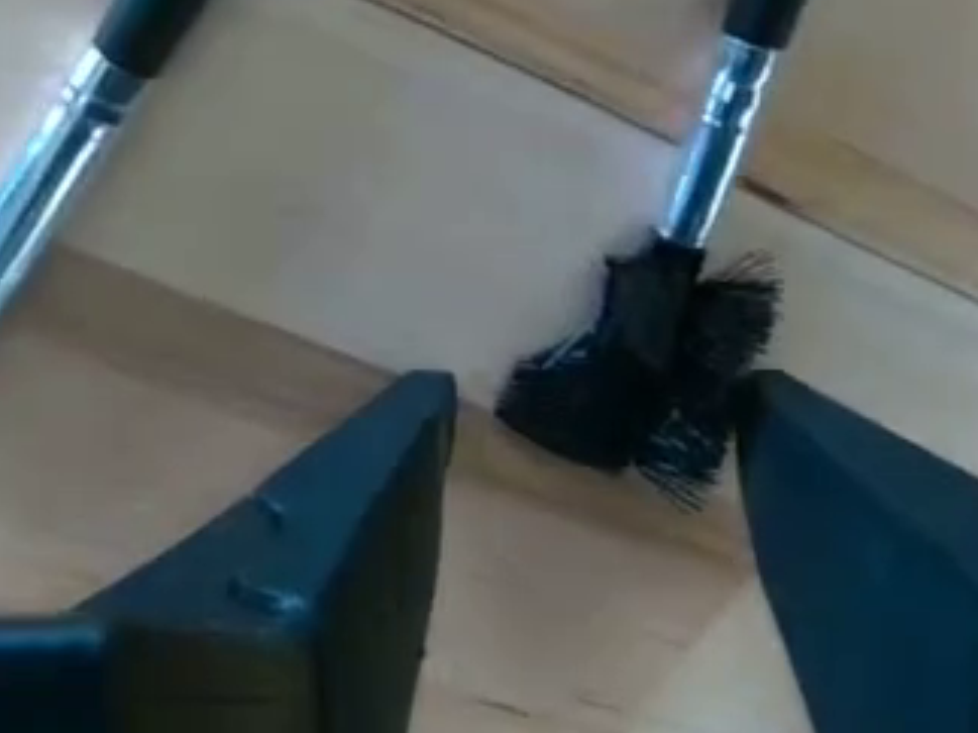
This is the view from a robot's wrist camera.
I can touch the silver ferrule at 713,159 with my fingertips by moving 0.3 inches to the right, 1.2 inches up and 0.5 inches back.
Measured at the fingertips, my distance to the black-handled brush at 610,398 is 0.5 inches.
